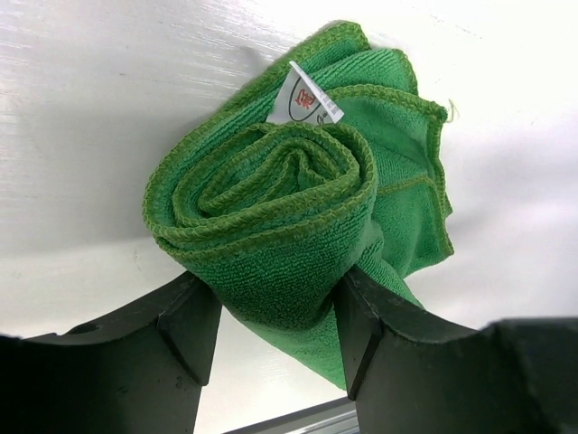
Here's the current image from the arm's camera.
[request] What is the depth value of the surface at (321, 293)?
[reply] 11.8cm
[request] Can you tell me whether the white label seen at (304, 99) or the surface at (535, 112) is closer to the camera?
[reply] The white label seen at (304, 99)
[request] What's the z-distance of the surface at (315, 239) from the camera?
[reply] 10.2cm
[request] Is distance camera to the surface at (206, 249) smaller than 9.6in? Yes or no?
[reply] Yes
